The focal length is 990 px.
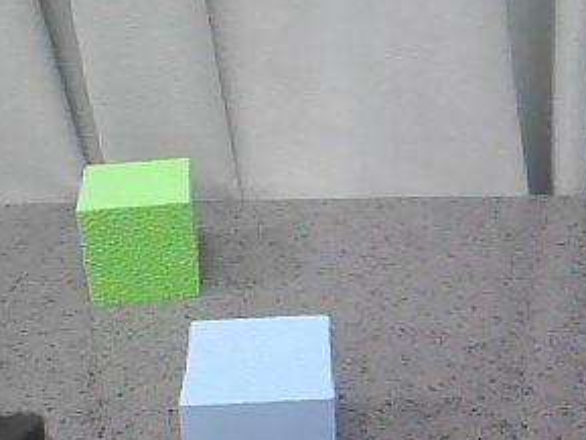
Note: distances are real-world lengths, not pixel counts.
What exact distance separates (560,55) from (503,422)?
0.918 feet

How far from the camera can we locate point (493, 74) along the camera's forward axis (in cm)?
63.4

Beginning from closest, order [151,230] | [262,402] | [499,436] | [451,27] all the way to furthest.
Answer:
1. [262,402]
2. [499,436]
3. [151,230]
4. [451,27]

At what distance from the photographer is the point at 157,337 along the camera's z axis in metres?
0.533

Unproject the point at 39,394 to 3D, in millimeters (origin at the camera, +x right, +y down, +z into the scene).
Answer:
(-124, 85, 495)

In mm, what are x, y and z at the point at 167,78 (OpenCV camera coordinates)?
(-80, -90, 641)

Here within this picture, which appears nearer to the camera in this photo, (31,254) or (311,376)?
(311,376)

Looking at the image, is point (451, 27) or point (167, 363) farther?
point (451, 27)

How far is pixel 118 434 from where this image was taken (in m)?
0.462

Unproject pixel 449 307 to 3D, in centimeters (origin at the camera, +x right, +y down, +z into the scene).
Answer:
(8.6, 4.8, 54.3)

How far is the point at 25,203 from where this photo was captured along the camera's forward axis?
69.2 centimetres

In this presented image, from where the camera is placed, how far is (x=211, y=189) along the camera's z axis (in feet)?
2.223

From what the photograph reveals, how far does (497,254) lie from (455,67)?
12.7 centimetres

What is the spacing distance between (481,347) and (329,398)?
0.505ft

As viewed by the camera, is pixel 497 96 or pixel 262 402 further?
pixel 497 96

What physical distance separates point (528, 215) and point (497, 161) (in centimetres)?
4.5

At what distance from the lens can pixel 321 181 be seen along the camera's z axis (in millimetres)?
682

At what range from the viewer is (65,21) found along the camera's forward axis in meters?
0.653

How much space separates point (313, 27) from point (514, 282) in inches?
8.24

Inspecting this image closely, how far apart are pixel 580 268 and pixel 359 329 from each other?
0.143 meters

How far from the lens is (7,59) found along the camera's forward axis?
2.126 feet

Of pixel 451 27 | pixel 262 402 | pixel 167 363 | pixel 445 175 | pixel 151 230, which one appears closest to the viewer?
pixel 262 402

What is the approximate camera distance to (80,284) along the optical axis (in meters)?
0.588
